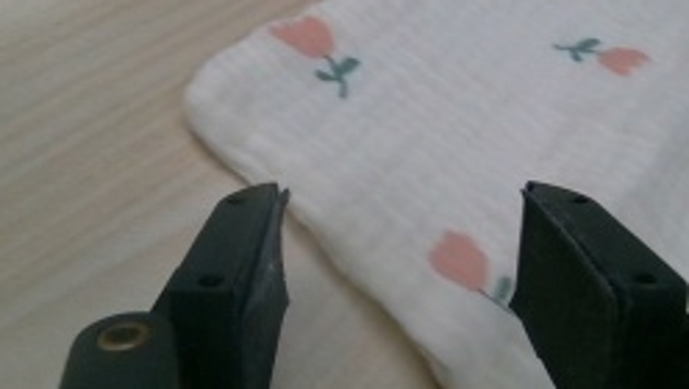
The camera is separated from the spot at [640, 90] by 19.1 centimeters.
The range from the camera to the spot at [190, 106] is 15.3 centimeters.
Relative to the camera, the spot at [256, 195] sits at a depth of 10.0 centimeters.
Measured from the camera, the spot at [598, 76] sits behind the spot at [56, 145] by 5.0 centimeters.
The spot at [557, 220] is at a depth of 8.8 centimeters.
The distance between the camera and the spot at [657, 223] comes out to 16.7 centimeters.
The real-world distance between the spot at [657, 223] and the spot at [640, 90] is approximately 4.8 centimeters.
